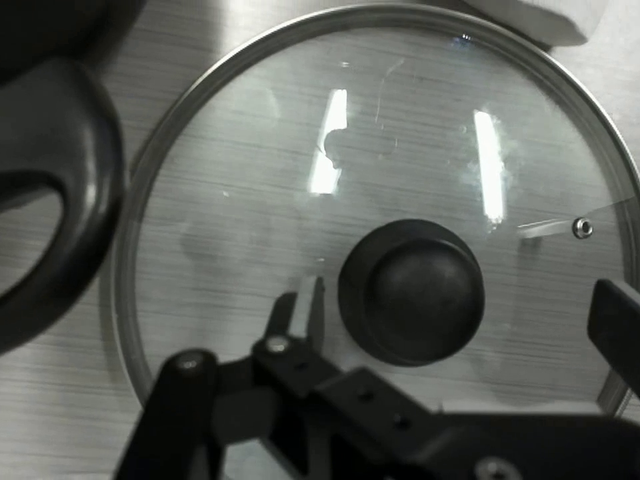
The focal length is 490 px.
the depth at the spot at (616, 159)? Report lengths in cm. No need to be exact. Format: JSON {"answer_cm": 22}
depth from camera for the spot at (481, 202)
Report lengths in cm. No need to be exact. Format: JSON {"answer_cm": 22}
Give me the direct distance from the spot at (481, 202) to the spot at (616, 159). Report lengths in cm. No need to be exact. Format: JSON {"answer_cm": 7}
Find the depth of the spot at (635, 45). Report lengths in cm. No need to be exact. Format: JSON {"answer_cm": 22}
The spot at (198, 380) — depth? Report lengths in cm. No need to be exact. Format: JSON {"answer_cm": 10}
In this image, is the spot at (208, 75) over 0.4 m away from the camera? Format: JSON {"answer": false}
